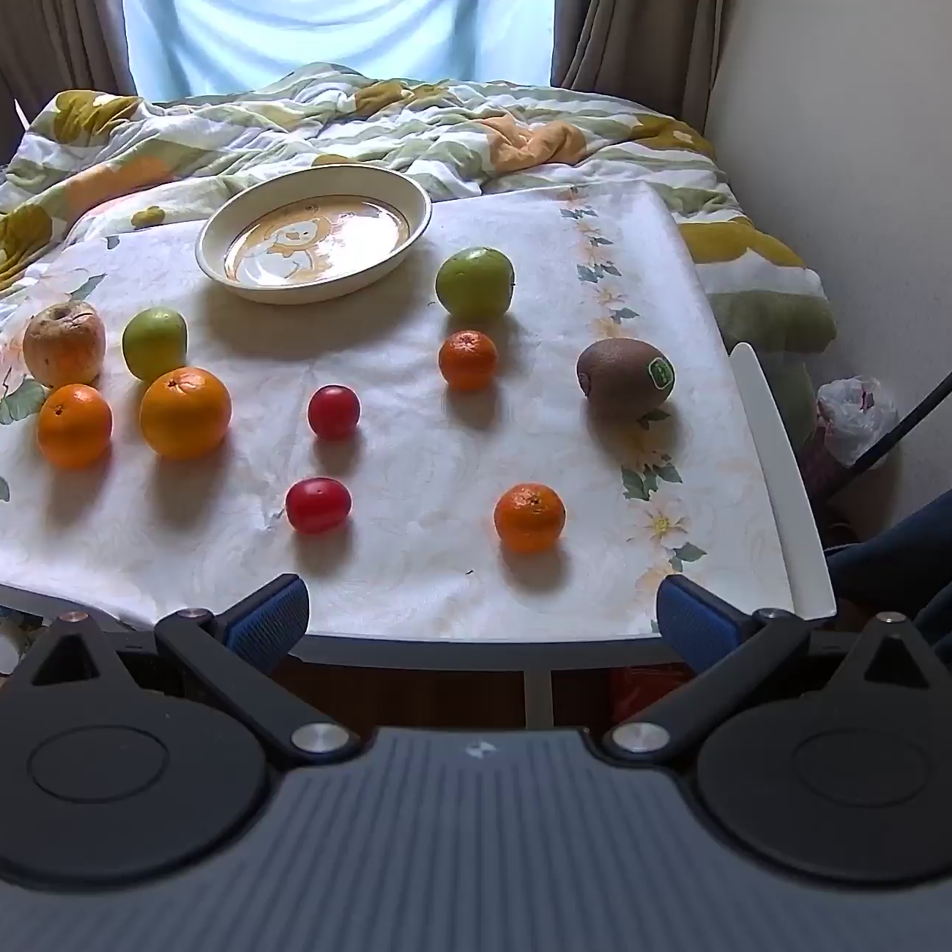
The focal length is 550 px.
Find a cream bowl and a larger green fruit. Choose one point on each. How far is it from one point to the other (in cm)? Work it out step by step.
Cream bowl: at (330, 183), depth ≈ 45.8 cm
Larger green fruit: at (477, 279), depth ≈ 34.3 cm
Offset across the image ≈ 19.7 cm
Depth offset = 45.8 - 34.3 = 11.5 cm
Straight-line distance = √(offset across the image² + depth offset²) = √(19.7² + 11.5²) = 22.8 cm
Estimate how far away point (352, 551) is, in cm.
27.4
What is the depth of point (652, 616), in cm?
25.5
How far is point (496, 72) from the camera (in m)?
1.339
